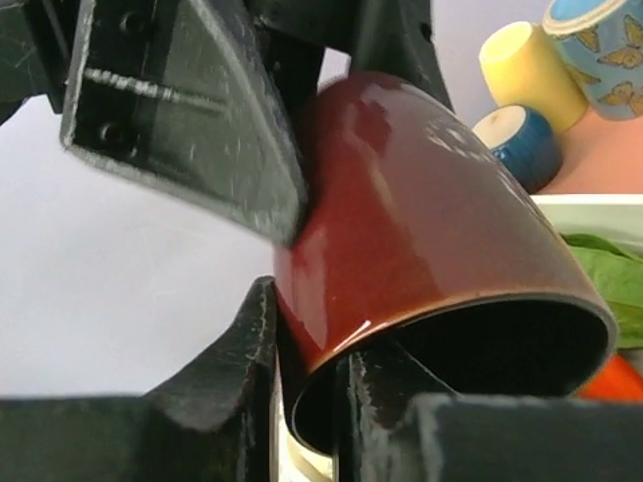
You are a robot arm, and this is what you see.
> Tell me how far into the scene the spot at (212, 375) sits, measured from the camera.
A: 0.085 metres
B: 0.160 metres
A
> Find the distance between the spot at (465, 48) and the spot at (252, 410).
A: 1.174 metres
B: 0.706 metres
B
> How far does the spot at (415, 164) sit from the spot at (212, 375)?
A: 0.134 metres
B: 0.015 metres
C: 0.065 metres
D: 0.032 metres
C
> Which is at a greater distance from the camera, the spot at (517, 288) or the spot at (470, 52)?
A: the spot at (517, 288)
B: the spot at (470, 52)
B
> Which is nearest the camera out of the spot at (465, 48) and the spot at (560, 212)?
A: the spot at (465, 48)
B: the spot at (560, 212)
B
> Not the pixel distance, the real one: how far is the spot at (560, 212) from the spot at (470, 52)?
A: 0.207 metres
B: 0.342 metres
B
> Is it the case that the spot at (415, 164) is closer to the camera than the spot at (252, 410)?
A: No
B: Yes
A
